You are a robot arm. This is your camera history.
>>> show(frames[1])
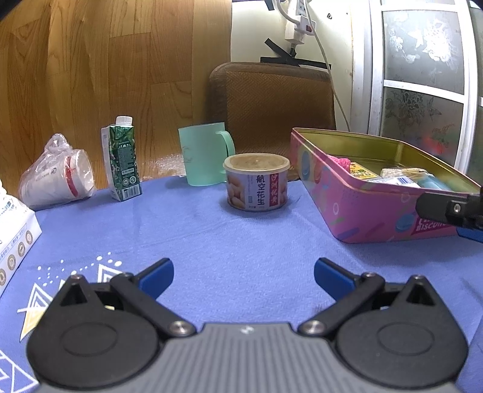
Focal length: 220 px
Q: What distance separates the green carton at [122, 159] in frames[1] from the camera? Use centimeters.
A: approximately 29.6 cm
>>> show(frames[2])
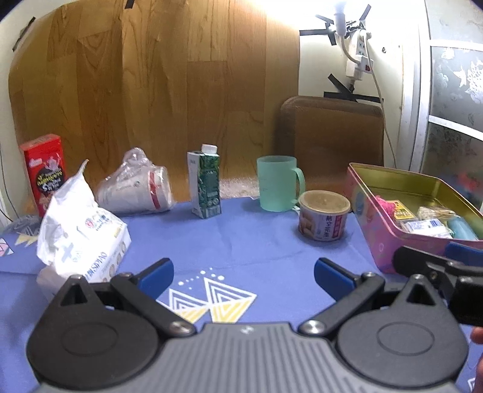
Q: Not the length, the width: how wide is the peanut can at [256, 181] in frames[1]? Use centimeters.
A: approximately 7.5 cm
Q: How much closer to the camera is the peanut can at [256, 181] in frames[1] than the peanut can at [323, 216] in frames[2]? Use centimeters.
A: 6.3 cm
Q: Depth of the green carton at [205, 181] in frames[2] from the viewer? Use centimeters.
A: approximately 38.6 cm
